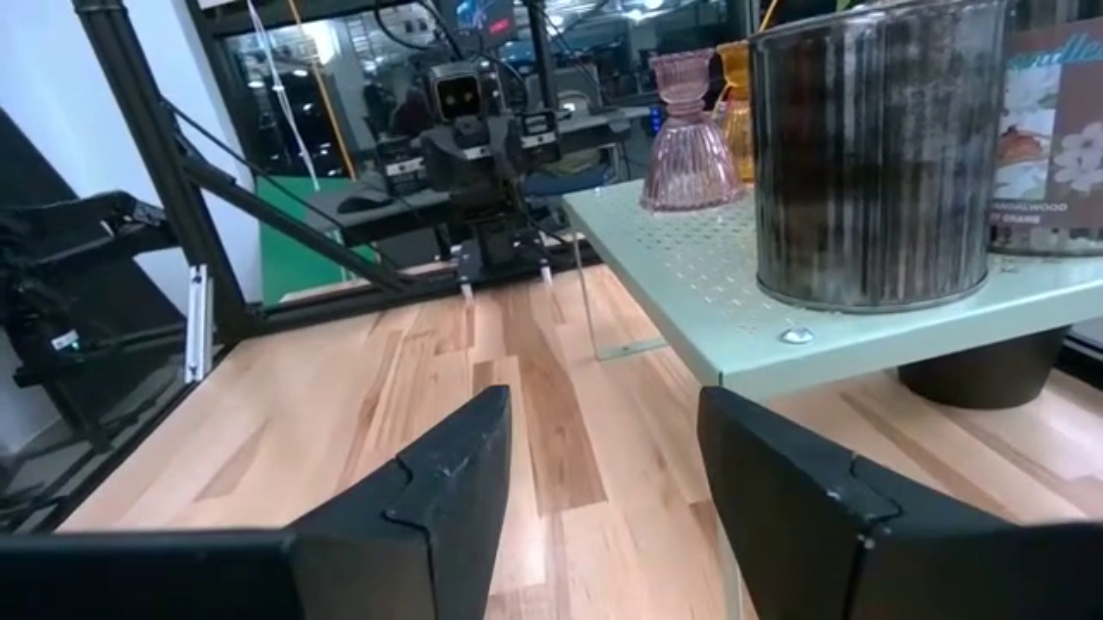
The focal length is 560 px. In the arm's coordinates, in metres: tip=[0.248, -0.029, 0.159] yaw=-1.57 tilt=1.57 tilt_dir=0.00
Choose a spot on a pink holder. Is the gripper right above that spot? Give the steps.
Pink holder: pixel (691, 183)
Going straight down, the gripper lands: below the picture
Gap right in the picture ≈ 0.071 m
Gap up in the picture ≈ 0.266 m
Picture right, in the arm's axes = (cos(yaw), sin(yaw)) = (cos(-1.57), sin(-1.57)) = (0.001, -1.000)
Picture up, in the arm's axes = (-sin(yaw), cos(yaw)) = (1.000, 0.001)
Move = gap right × picture right + gap up × picture up = 0.071 × (0.001, -1.000) + 0.266 × (1.000, 0.001) = (0.266, -0.071) m
Goal = tip + move = (0.248, -0.029) + (0.266, -0.071) = (0.514, -0.100) m
Distance to move = √(0.266² + (-0.071)²) = 0.275 m
Lined up (within 0.02 m)? 0.275 ≥ 0.02, so no
